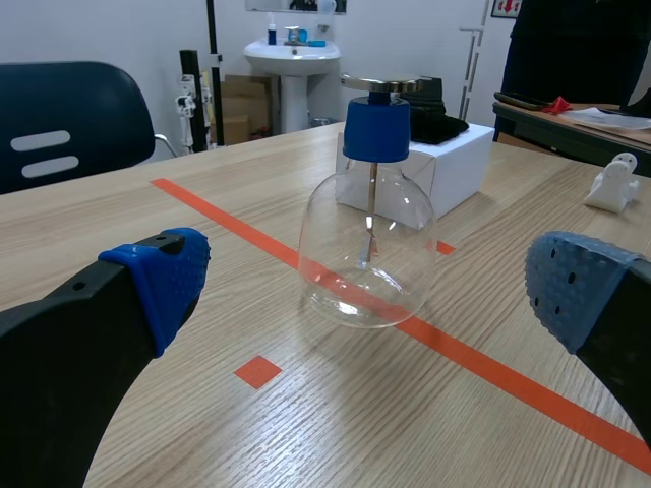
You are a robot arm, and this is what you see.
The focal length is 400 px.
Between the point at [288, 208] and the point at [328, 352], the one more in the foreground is the point at [328, 352].
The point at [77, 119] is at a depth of 811 mm.
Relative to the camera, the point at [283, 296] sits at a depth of 299 mm.
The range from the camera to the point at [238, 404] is 215 mm.
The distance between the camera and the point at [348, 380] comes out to 233 mm.
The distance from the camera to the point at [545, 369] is 248 mm.
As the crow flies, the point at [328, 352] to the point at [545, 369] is 137 mm.
